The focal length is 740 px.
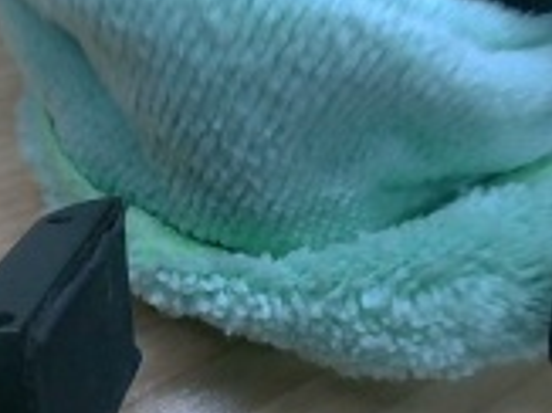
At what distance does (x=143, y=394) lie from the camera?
0.386 ft

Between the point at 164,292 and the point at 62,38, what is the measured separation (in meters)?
0.04

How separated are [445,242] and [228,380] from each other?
0.140ft

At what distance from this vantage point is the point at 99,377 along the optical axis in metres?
0.08

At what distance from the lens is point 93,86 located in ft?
0.38

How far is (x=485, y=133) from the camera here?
111mm

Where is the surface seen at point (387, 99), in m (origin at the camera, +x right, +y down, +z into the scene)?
(0.016, -0.015, 0.106)

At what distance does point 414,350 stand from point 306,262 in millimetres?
20

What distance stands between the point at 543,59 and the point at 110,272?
0.256 ft

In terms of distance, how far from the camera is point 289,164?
108 millimetres

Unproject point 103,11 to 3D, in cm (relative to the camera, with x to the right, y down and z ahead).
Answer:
(-2.4, -2.7, 10.4)

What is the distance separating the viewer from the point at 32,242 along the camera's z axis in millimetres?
84

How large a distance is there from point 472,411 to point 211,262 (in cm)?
5.3

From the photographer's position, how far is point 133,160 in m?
0.11

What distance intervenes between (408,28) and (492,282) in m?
0.04

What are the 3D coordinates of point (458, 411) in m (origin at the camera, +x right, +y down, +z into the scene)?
(0.031, 0.034, 0.120)

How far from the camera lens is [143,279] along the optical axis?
0.324 ft

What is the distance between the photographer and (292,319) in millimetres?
102
